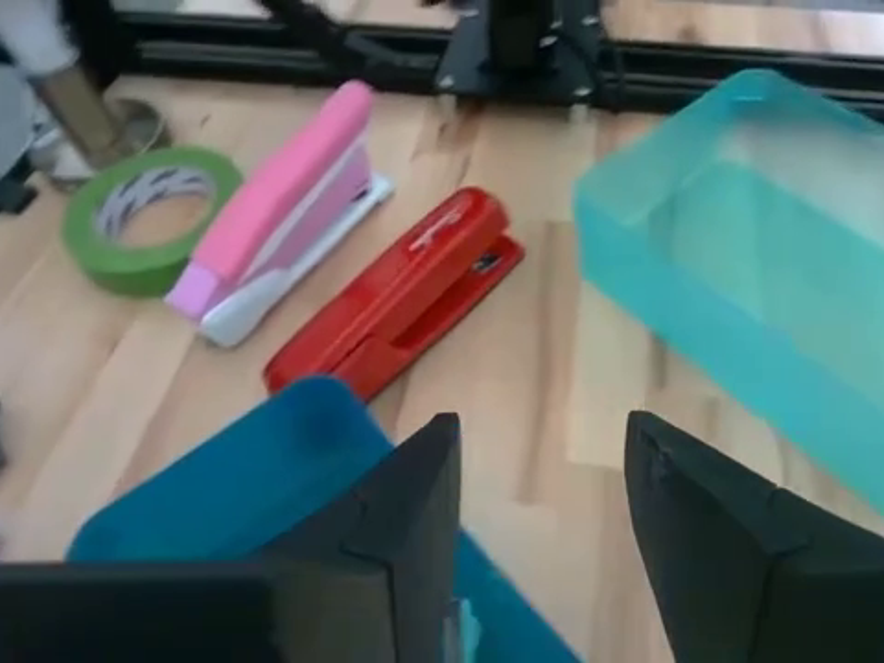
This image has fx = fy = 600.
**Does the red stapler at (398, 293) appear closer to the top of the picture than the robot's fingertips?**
Yes

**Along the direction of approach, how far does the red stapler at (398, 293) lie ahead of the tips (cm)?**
20.6 cm

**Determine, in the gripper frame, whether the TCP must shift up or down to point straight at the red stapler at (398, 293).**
Down

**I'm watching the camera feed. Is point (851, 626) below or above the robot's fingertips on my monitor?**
Below

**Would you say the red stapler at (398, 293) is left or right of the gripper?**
Left

